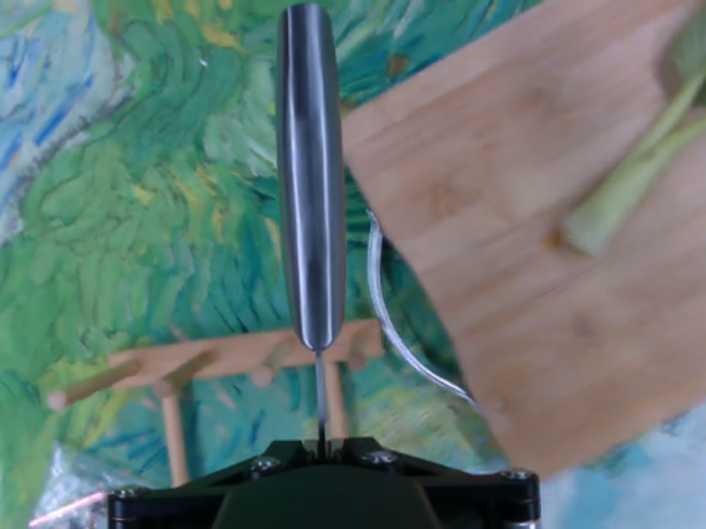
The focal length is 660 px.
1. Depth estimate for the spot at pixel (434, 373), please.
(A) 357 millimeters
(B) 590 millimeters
(A)
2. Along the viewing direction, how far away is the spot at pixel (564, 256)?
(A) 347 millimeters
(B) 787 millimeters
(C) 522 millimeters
(A)
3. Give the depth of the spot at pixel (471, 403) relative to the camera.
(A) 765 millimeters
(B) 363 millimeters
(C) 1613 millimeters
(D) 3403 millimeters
(B)
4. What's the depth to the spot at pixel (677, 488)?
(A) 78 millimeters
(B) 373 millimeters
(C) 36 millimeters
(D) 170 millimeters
(B)
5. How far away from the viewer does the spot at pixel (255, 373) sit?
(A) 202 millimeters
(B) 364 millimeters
(B)
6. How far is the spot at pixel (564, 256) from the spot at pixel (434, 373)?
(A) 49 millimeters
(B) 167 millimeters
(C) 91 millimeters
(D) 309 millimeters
(C)
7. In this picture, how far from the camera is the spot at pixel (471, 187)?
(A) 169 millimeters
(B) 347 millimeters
(B)
